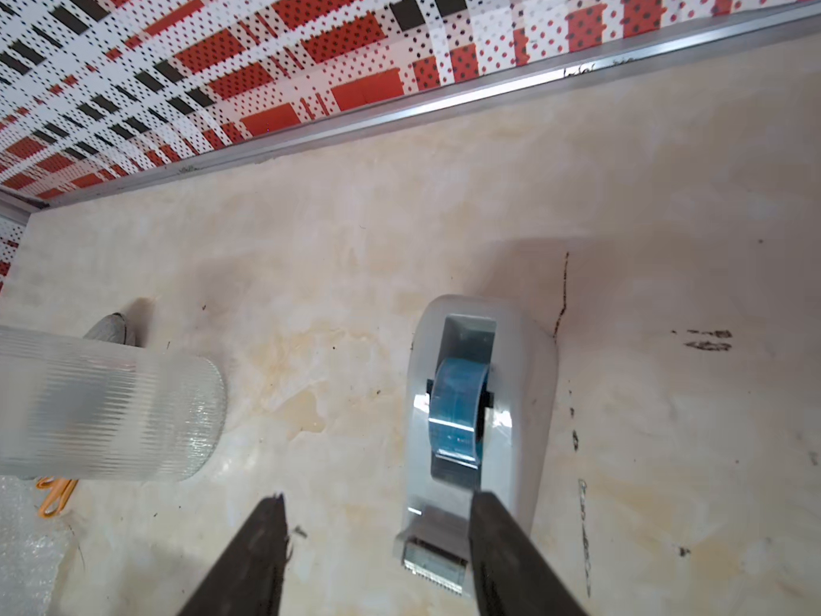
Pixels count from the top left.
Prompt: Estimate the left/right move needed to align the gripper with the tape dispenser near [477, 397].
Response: 40 millimeters right.

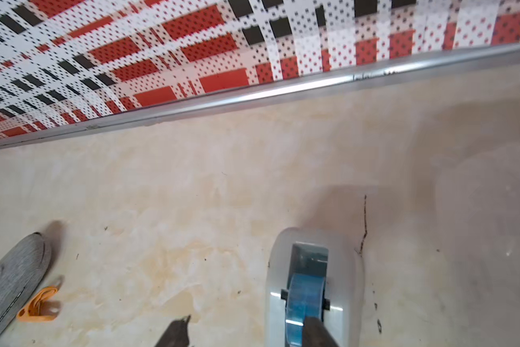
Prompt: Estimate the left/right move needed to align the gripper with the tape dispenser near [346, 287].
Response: 61 millimeters right.

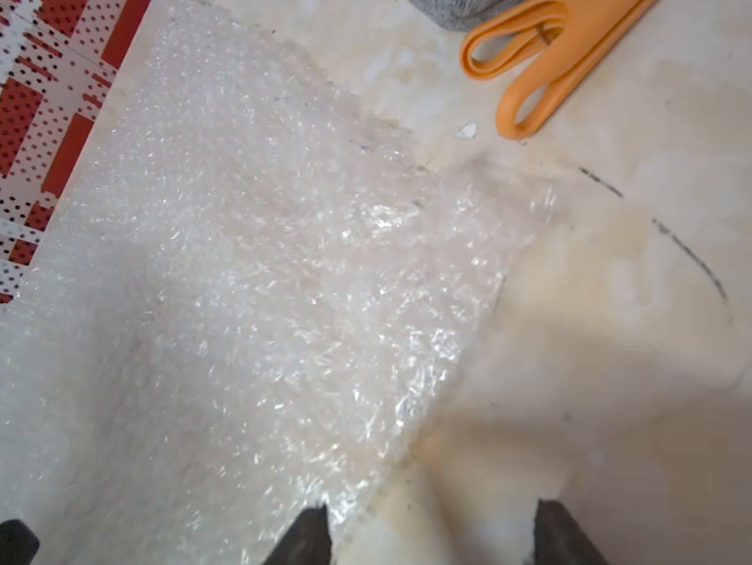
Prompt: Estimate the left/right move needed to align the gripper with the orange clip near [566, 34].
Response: 38 millimeters right.

